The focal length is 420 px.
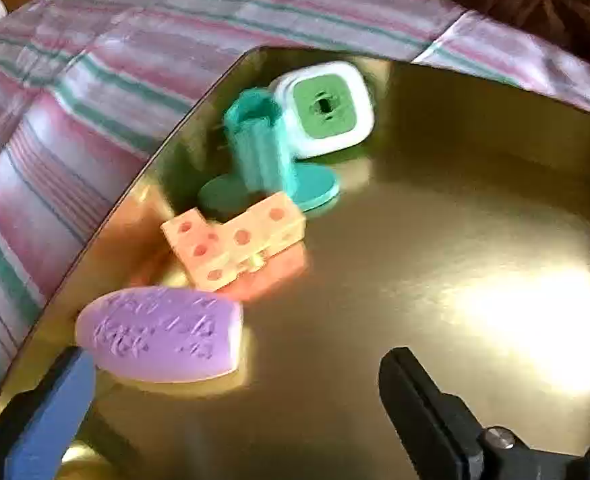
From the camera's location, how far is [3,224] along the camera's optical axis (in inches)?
9.76

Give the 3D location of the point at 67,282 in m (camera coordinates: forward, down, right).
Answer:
(0.154, 0.018, -0.094)

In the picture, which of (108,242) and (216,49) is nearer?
(108,242)

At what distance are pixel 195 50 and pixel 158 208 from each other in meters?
0.230

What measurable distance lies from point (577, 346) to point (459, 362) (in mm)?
70

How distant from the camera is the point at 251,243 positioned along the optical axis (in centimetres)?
19.1

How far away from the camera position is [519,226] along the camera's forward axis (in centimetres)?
21.6

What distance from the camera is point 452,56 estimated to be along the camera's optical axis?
0.318 meters

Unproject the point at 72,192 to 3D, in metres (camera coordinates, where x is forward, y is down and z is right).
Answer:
(0.262, -0.034, -0.156)

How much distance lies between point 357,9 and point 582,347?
1.200 ft

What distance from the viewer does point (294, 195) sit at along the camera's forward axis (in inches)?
8.67

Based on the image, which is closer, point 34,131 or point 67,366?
point 67,366

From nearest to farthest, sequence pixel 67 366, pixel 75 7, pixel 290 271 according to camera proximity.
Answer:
pixel 67 366, pixel 290 271, pixel 75 7

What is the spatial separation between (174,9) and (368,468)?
0.495 m

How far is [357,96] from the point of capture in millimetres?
226

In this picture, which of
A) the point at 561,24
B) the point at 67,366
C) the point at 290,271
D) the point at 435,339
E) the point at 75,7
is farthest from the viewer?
the point at 75,7

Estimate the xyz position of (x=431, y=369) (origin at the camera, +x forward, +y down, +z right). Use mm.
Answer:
(177, 59, 64)

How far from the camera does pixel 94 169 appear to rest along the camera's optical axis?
0.899ft

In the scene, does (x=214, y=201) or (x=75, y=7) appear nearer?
(x=214, y=201)

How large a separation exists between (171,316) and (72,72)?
0.328m

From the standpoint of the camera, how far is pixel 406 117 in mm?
252

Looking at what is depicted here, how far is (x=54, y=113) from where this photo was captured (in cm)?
32.0
